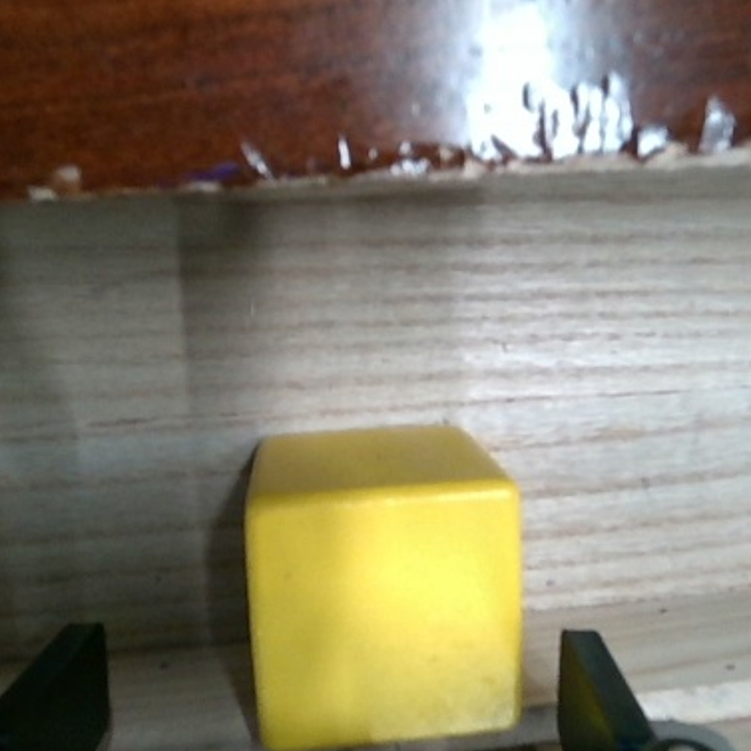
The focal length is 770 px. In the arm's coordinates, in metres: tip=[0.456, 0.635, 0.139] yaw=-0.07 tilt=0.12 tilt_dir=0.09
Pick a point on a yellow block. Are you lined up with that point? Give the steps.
Yellow block: at (379, 532)
Going straight down, the gripper lands at: (340, 648)
Gap right in the picture ≈ 0.006 m
Gap up in the picture ≈ 0.032 m
Picture right, in the arm's axes = (cos(yaw), sin(yaw)) = (cos(-0.07), sin(-0.07)) = (0.998, -0.070)
Picture up, in the arm's axes = (-sin(yaw), cos(yaw)) = (0.070, 0.998)
Move = gap right × picture right + gap up × picture up = 0.006 × (0.998, -0.070) + 0.032 × (0.070, 0.998) = (0.008, 0.032) m
New position = tip + move = (0.456, 0.635) + (0.008, 0.032) = (0.464, 0.667) m
Distance to move = √(0.008² + 0.032²) = 0.033 m
Lined up (within 0.02 m)? 0.033 ≥ 0.02, so no
